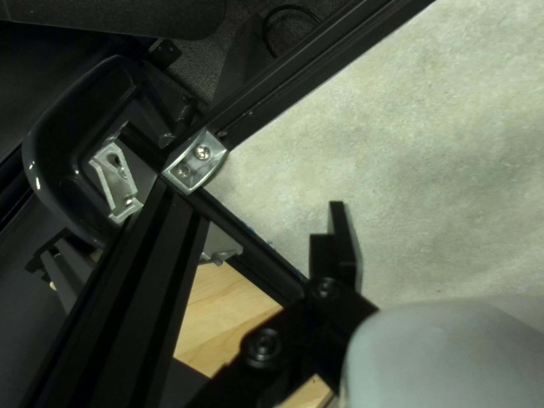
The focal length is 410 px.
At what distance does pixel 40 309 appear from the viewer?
0.52 meters

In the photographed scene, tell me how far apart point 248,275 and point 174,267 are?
7.8 cm

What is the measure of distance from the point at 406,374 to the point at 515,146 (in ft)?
0.67

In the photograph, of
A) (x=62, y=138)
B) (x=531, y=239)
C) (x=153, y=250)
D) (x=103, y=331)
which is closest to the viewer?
(x=103, y=331)

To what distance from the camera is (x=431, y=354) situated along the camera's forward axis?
0.07 m

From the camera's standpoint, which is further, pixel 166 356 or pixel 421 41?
pixel 421 41

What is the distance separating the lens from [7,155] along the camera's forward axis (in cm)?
59.7

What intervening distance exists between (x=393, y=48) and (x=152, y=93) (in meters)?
0.23

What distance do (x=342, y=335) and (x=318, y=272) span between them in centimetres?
2.7

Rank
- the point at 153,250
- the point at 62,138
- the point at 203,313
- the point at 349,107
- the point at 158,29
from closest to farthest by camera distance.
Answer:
the point at 153,250 < the point at 349,107 < the point at 62,138 < the point at 203,313 < the point at 158,29

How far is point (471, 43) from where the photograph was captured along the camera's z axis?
0.629 ft

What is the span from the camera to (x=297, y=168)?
0.24 m

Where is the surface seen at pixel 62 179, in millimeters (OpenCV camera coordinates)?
(-117, -13, 232)

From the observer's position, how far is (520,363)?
0.07 meters

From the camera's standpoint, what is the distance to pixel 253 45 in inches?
41.93

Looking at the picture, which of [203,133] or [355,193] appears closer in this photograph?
[203,133]

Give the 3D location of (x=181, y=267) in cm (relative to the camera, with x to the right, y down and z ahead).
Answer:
(-4.4, 3.1, 20.1)

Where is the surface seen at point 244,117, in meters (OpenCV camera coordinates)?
(-0.015, -0.047, 0.222)

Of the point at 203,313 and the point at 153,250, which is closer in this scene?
the point at 153,250

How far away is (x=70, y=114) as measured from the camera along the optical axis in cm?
25.3

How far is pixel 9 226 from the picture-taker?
54.5 cm

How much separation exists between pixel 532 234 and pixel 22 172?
628 mm

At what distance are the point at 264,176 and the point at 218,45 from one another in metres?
0.96
